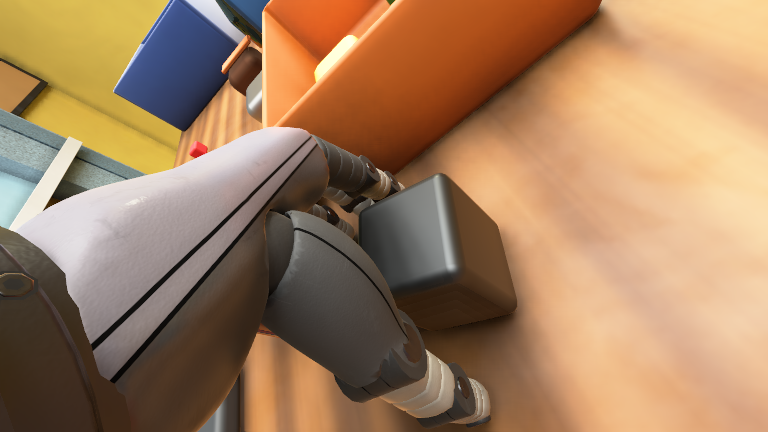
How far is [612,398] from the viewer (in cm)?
11.2

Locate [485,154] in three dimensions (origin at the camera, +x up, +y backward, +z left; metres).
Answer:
(0.034, -0.186, -0.056)

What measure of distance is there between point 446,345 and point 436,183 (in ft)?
0.255

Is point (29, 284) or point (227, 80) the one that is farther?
point (227, 80)

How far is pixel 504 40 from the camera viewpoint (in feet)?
0.570

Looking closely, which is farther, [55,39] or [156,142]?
[156,142]

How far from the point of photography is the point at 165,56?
1.954 feet

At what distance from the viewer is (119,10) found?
166.9 cm

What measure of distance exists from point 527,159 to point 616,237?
56mm

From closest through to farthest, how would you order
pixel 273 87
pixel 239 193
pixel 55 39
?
pixel 239 193
pixel 273 87
pixel 55 39

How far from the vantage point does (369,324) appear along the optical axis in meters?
0.083

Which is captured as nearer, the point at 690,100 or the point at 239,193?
the point at 239,193

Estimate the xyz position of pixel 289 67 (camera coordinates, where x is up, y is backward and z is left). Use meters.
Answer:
(0.122, -0.280, 0.078)

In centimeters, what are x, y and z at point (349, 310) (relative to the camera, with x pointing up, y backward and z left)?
(-2.2, -8.0, 0.8)

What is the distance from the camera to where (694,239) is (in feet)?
0.378

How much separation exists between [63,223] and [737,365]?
0.162m

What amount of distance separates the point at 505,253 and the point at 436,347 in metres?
0.054

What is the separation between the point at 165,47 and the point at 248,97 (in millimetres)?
342

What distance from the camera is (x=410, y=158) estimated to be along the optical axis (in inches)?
8.51

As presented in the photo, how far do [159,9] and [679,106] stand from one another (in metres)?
2.243

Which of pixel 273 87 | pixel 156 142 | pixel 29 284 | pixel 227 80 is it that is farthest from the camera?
pixel 156 142

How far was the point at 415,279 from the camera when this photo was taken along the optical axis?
11.3 cm

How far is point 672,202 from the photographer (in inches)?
4.86
